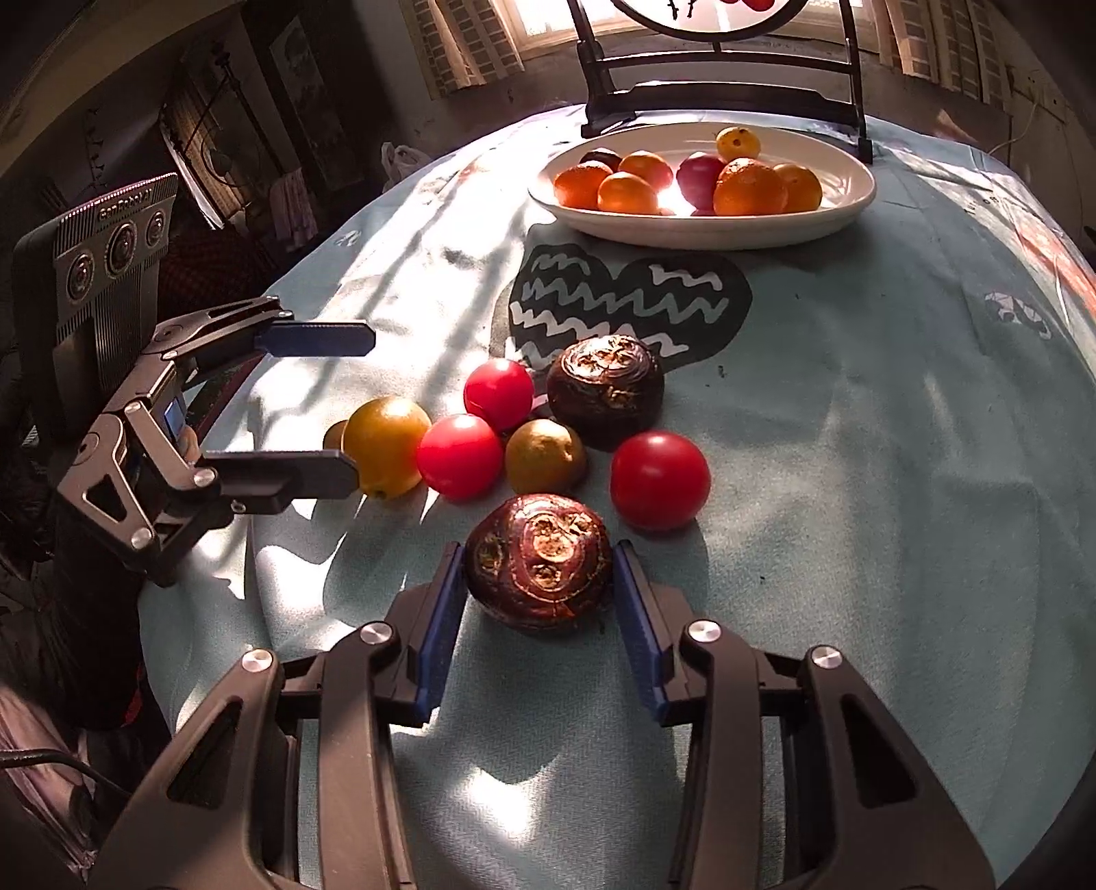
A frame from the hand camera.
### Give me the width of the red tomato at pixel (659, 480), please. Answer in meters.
About 0.030 meters.

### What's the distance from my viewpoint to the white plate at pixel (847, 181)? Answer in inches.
About 7.8 inches.

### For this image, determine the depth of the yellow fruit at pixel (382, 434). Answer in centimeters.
About 15.0 centimeters.

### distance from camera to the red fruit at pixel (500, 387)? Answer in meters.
About 0.162 meters.

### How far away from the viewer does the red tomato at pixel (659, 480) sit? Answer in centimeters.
About 11.5 centimeters.

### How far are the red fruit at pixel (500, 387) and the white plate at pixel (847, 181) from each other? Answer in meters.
About 0.294 meters.

